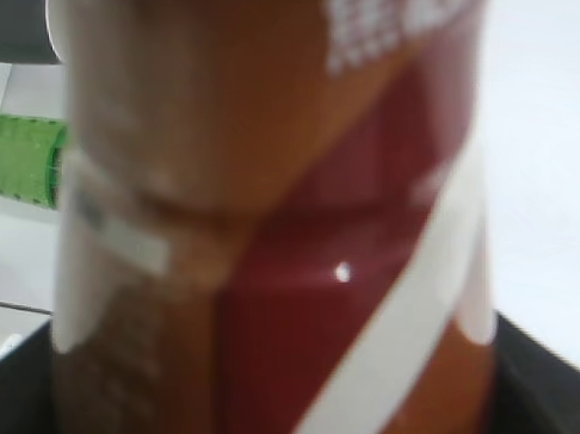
Checking: how far is the point at x=14, y=287 from my camera right now?
About 43.3 cm from the camera.
Going by depth from the camera, is the point at x=562, y=392 the nearer one relative to the point at x=554, y=17? Write 1 for yes and 0 for no.
1
depth from camera for the point at x=519, y=111
Estimated at 53.3 cm.
